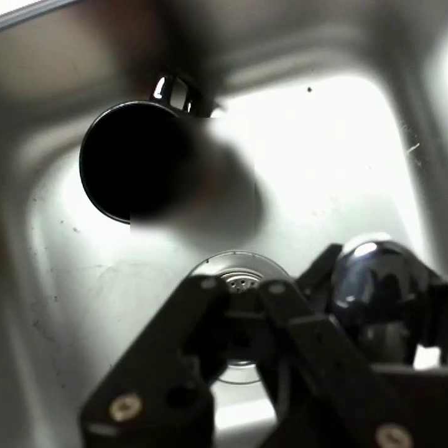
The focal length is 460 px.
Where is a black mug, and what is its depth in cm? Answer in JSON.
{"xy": [134, 162], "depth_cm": 32.5}
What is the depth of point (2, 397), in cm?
37.6
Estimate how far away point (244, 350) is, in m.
0.098
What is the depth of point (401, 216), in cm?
39.8
